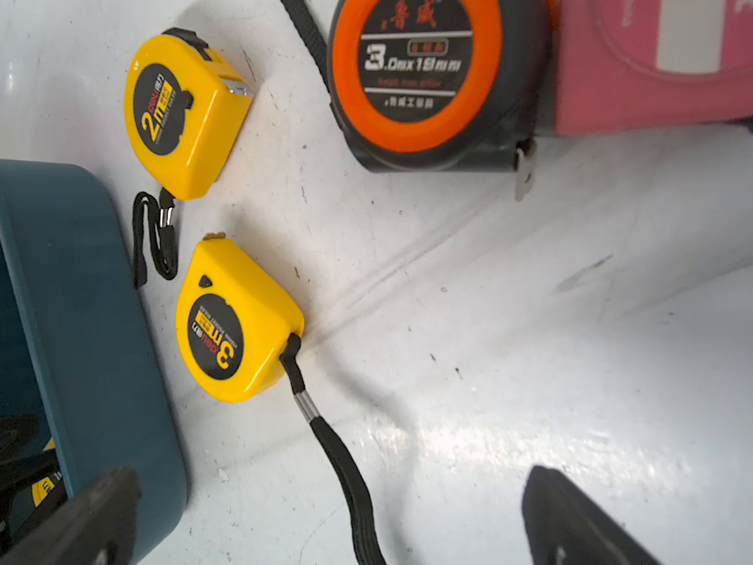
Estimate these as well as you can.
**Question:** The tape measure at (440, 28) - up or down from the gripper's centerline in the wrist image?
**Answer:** up

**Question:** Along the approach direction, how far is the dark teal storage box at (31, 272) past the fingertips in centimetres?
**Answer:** 12.0

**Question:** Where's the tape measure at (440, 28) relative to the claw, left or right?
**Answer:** right

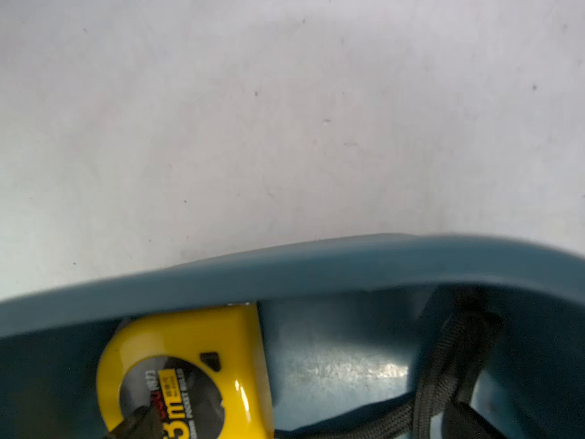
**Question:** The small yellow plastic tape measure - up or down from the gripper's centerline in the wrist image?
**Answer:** up

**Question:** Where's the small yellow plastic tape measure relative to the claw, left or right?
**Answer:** left

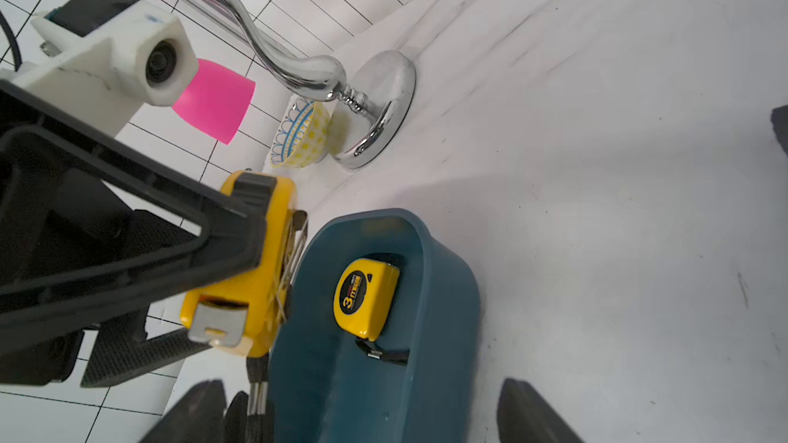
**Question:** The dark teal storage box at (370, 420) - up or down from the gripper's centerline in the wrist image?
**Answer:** down

